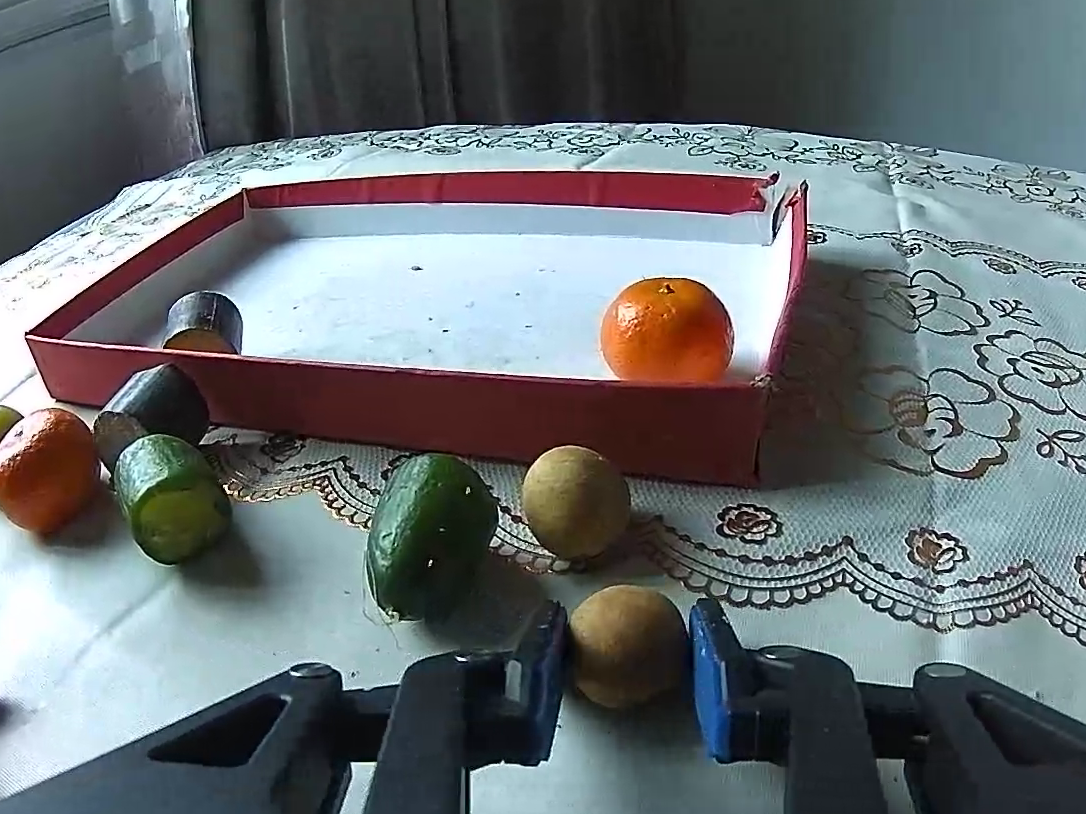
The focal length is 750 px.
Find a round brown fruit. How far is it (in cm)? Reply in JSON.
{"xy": [574, 494], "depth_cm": 18.4}
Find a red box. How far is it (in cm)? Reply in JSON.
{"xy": [313, 264], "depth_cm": 37.0}
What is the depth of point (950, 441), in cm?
23.1
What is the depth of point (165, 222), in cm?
49.4
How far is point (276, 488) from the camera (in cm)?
22.3
